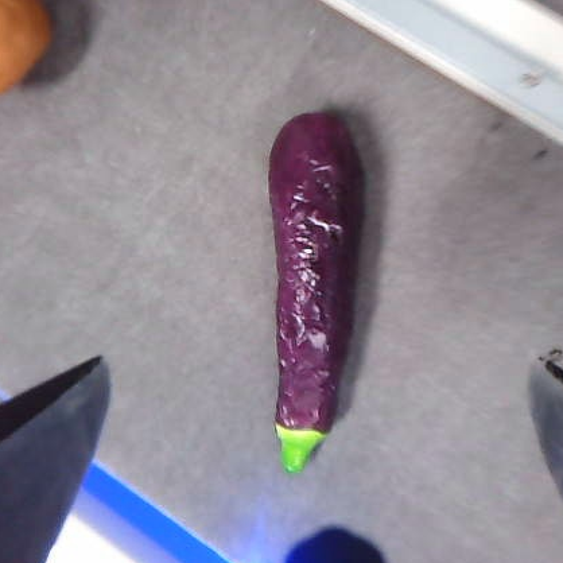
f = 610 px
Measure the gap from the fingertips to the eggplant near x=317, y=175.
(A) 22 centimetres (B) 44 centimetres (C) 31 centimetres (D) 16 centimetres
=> D
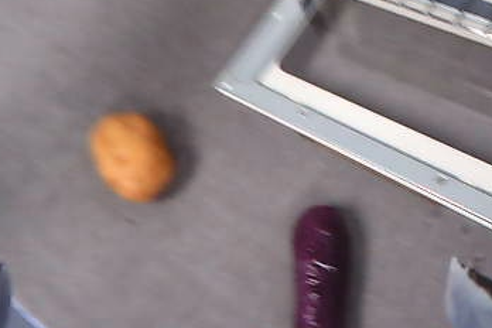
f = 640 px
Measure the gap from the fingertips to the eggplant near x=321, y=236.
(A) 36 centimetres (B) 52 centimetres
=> A
